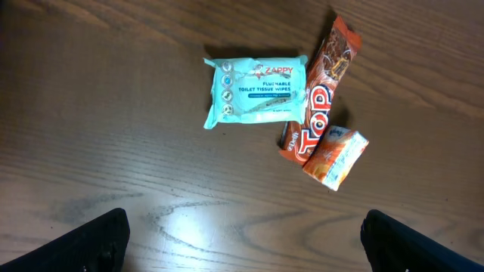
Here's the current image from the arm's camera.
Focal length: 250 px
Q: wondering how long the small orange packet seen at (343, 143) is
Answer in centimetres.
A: 7.0
